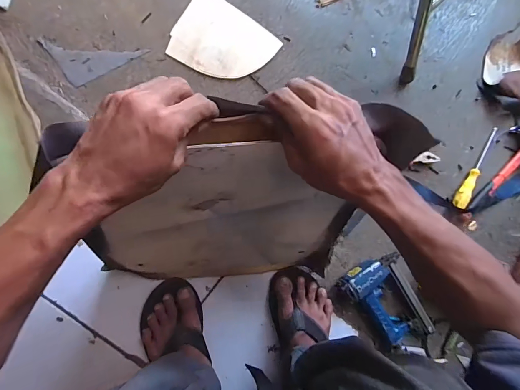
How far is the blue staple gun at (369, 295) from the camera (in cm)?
65.9
